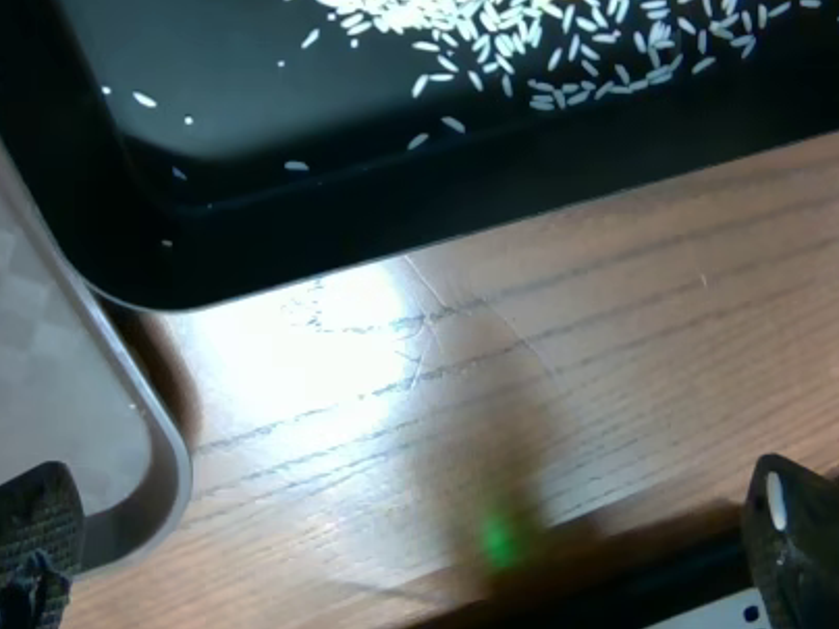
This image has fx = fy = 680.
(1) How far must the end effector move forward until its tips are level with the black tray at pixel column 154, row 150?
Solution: 10.9 centimeters
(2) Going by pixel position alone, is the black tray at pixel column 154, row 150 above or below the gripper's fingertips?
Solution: above
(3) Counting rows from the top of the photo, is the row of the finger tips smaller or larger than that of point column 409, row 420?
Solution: larger
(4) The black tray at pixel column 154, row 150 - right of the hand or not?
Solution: no
